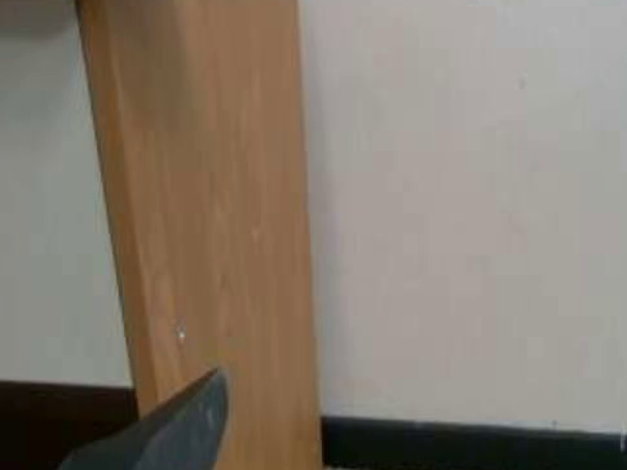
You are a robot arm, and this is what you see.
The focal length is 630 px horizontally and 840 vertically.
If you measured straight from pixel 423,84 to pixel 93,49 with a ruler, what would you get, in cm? Approximately 37.4 centimetres.
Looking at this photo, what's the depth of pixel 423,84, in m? 0.616 metres.
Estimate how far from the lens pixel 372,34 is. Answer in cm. Pixel 372,34 sits about 61.6 centimetres away.
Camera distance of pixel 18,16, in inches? I'd estimate 12.0 inches.
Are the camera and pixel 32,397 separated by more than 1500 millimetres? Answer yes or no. no
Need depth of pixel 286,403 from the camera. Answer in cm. The camera is 57.2 centimetres from pixel 286,403.
